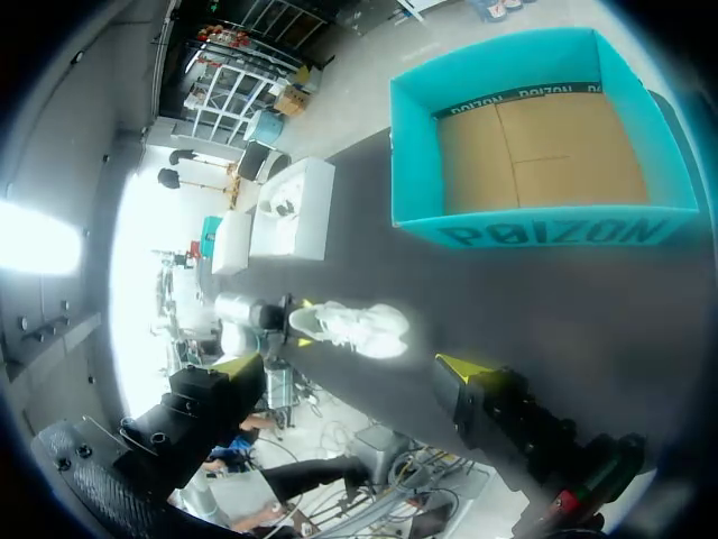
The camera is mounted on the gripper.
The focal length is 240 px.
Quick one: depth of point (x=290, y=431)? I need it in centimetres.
225 centimetres

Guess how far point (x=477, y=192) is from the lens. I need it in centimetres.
35 centimetres

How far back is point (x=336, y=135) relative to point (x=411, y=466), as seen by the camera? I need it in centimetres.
119 centimetres

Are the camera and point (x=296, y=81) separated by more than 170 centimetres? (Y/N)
Y

